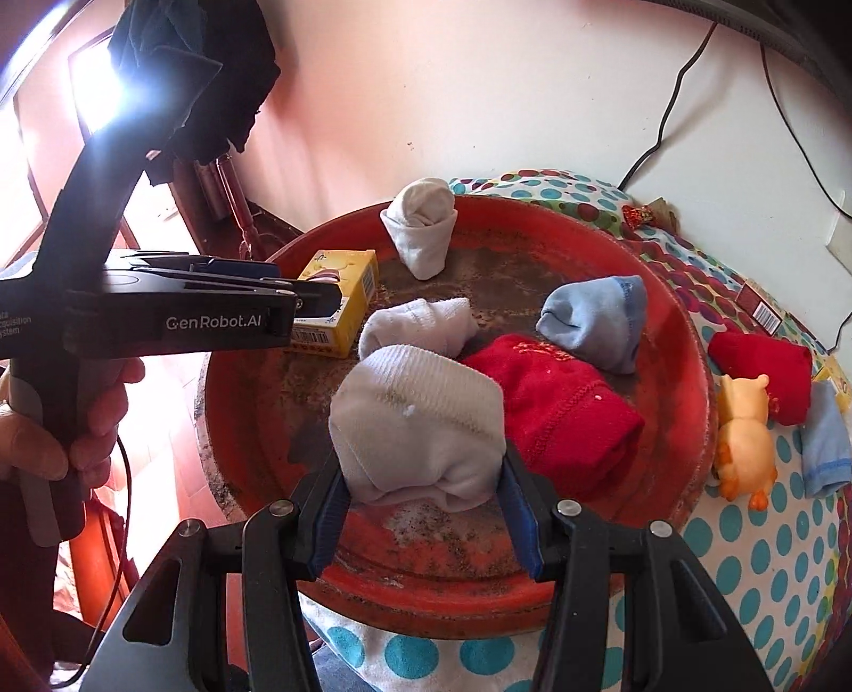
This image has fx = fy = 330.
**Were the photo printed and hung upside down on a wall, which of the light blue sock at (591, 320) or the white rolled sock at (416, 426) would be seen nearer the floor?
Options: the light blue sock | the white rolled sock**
the light blue sock

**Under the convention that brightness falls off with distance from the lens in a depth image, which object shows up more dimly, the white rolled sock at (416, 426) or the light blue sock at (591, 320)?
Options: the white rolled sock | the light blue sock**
the light blue sock

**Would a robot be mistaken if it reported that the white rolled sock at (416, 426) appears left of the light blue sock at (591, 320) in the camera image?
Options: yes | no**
no

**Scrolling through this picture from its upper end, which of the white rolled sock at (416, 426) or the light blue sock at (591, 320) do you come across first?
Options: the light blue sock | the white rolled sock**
the light blue sock

